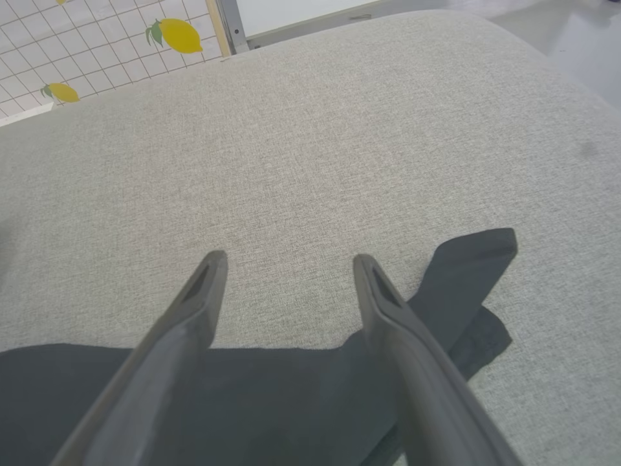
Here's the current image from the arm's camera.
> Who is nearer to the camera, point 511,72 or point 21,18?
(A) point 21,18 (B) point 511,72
(B) point 511,72
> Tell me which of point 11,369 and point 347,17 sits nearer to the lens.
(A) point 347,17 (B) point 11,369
(B) point 11,369
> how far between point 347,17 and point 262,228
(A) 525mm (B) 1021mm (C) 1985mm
(B) 1021mm
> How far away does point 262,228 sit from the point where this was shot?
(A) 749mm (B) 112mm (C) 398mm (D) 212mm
(D) 212mm
